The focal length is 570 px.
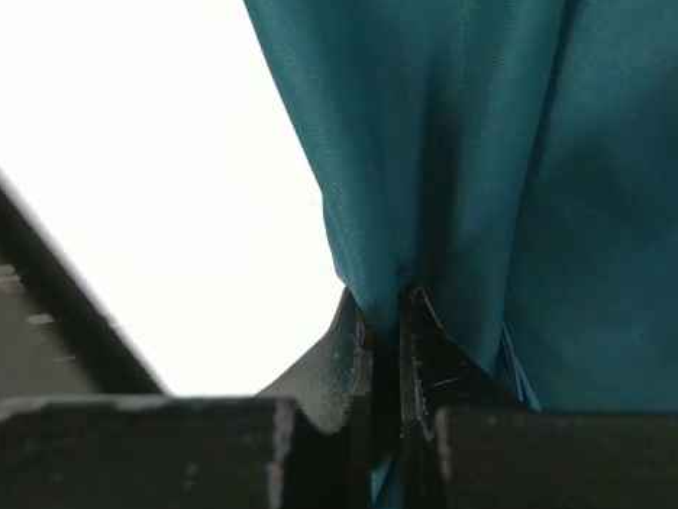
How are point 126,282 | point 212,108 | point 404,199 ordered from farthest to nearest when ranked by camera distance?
point 126,282 > point 212,108 > point 404,199

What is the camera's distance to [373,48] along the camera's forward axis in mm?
132

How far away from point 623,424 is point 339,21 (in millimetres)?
114

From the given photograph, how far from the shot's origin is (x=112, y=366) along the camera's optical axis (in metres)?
0.268

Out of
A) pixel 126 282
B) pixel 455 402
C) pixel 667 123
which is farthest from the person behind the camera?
pixel 126 282

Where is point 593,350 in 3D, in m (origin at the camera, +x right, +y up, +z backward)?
(0.063, -0.024, -0.137)

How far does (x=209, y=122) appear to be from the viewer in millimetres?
193

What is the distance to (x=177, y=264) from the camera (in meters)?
0.223

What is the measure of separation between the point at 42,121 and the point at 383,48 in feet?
0.548

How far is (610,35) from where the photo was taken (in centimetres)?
11.4

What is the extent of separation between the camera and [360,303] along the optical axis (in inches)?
5.07

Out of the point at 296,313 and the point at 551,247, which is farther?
the point at 296,313

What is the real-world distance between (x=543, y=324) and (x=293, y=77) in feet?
0.275

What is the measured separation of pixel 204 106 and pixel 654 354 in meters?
0.153

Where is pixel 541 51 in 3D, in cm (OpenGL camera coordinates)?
(4.3, 4.4, -11.8)

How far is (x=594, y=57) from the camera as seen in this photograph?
0.116 metres

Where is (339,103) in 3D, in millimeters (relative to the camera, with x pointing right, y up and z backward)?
(0, 34, -126)

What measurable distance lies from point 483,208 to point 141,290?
0.518 feet

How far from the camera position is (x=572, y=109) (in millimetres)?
121

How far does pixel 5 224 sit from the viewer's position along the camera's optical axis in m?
0.279

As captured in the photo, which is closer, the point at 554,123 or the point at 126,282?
the point at 554,123

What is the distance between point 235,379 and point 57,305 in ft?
0.339

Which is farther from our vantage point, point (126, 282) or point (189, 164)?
point (126, 282)
